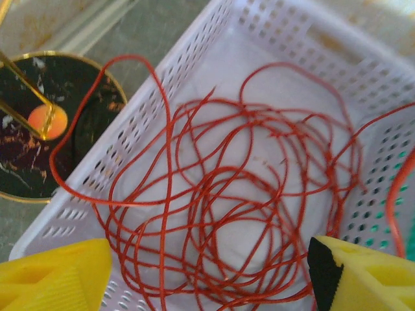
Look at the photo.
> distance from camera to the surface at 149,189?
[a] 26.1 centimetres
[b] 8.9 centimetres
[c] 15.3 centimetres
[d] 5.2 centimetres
a
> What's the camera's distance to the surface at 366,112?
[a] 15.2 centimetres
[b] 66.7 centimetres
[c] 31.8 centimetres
c
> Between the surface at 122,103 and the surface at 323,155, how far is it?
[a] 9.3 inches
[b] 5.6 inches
a
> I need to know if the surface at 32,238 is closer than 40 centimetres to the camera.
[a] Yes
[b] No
a
